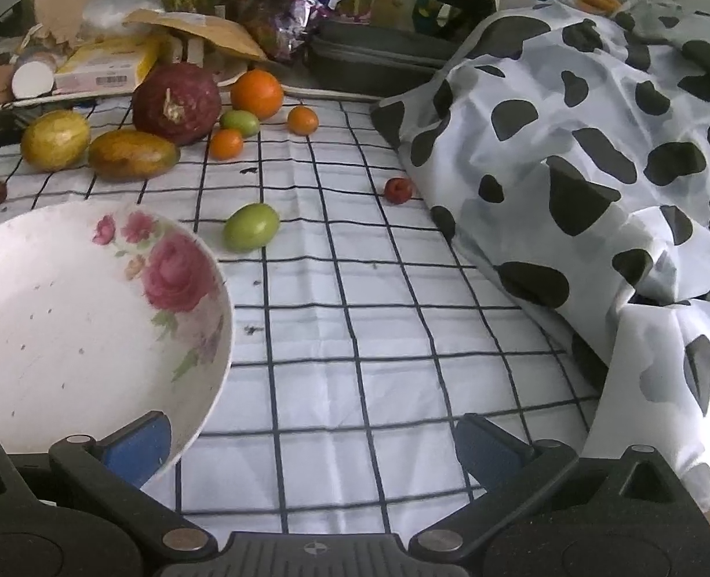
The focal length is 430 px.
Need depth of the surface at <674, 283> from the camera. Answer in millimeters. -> Maybe 249 millimeters.
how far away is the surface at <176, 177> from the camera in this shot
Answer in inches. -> Close to 13 inches.
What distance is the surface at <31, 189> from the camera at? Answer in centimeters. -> I'd estimate 28 centimeters.
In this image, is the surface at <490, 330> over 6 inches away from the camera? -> yep
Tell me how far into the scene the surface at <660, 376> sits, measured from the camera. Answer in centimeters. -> It's about 19 centimeters away.
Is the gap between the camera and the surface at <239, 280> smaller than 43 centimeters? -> yep
